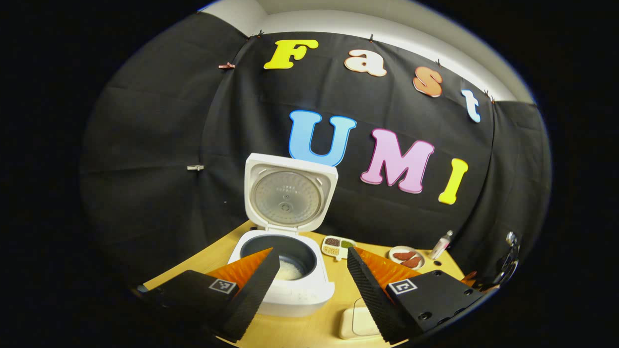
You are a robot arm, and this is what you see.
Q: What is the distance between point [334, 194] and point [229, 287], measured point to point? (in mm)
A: around 729 mm
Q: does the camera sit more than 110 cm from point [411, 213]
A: no
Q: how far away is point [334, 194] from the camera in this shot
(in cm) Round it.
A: around 77 cm
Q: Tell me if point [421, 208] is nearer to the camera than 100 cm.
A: yes
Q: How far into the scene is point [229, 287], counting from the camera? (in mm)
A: around 60 mm
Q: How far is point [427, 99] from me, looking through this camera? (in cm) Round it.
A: around 57 cm
